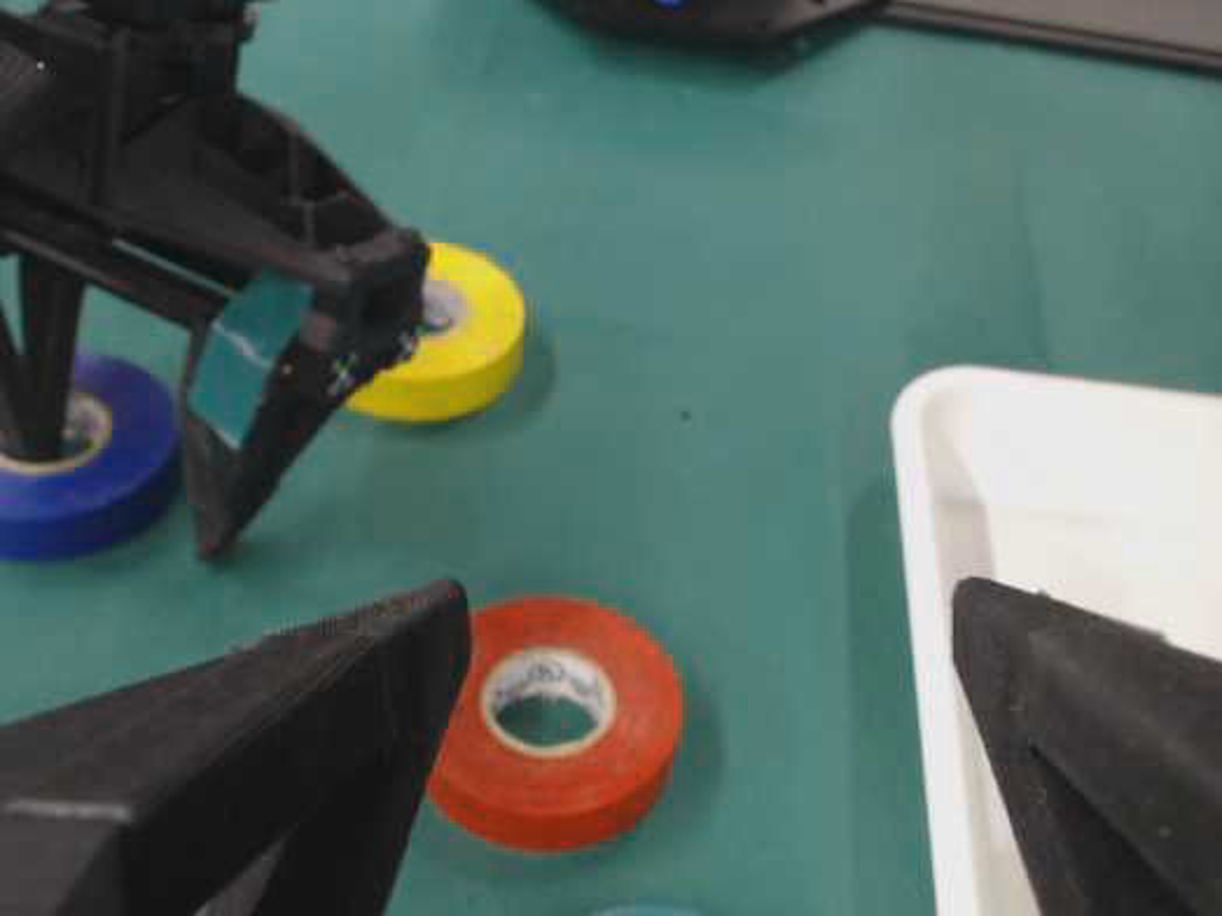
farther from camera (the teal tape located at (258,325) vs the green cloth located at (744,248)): the green cloth
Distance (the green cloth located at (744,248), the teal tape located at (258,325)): 0.24 m
